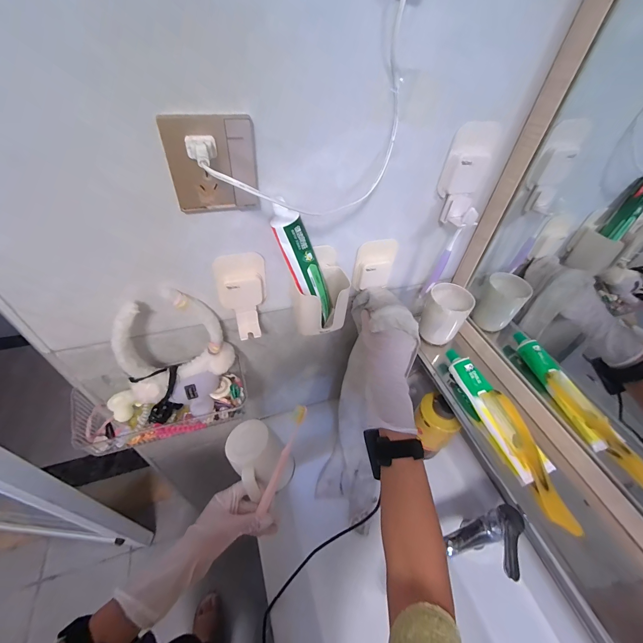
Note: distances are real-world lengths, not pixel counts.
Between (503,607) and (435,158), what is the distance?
2.407ft

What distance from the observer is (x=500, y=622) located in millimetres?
520

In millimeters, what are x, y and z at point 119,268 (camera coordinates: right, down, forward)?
(-278, -73, 422)

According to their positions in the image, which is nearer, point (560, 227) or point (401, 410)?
point (401, 410)

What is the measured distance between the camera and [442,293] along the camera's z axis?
1.831 feet

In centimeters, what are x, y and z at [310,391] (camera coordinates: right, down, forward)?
(-2.5, 16.5, 71.8)

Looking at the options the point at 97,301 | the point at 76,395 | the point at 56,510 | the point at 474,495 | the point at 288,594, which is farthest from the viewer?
the point at 56,510

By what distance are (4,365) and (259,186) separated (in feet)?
7.831

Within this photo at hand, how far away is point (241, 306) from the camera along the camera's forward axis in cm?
44.7

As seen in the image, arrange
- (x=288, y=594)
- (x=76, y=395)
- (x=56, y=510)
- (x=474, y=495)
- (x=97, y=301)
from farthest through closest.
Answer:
(x=56, y=510) → (x=474, y=495) → (x=288, y=594) → (x=76, y=395) → (x=97, y=301)

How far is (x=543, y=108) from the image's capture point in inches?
14.86

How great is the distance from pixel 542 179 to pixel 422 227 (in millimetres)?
193

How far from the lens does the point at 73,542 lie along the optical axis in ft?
3.942

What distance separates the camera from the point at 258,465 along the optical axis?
45.2 centimetres

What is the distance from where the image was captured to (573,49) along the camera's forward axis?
0.336 m

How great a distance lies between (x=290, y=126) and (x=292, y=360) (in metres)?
0.414

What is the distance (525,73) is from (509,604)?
79.3 centimetres

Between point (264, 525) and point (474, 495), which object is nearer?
point (264, 525)

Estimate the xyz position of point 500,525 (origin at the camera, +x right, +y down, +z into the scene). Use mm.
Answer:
(292, 332, 497)

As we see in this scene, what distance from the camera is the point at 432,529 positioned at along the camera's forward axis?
35.6cm

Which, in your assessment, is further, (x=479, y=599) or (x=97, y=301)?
(x=479, y=599)

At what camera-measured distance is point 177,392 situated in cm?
46.3

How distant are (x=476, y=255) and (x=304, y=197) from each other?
324mm
